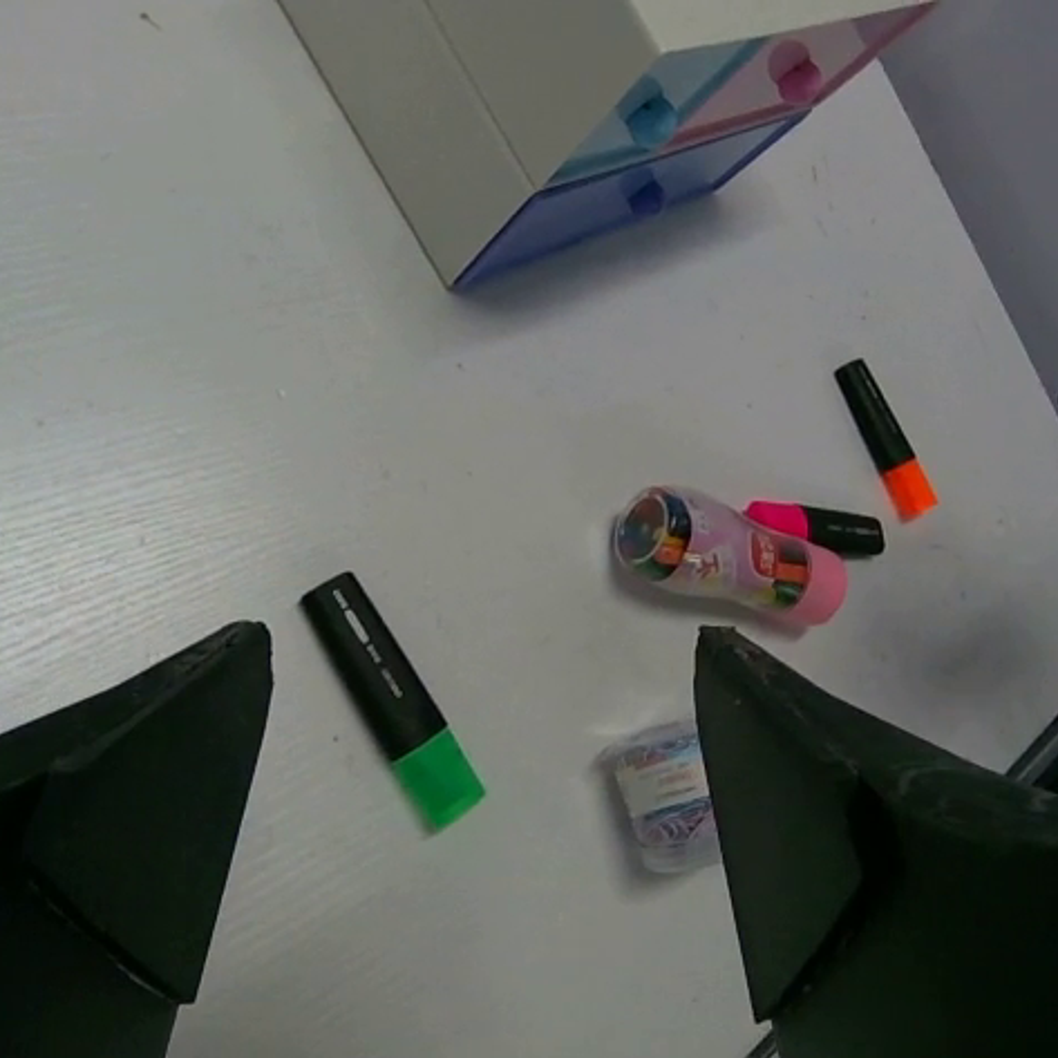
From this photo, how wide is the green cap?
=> 26 millimeters.
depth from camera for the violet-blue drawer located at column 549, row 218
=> 396 millimeters.
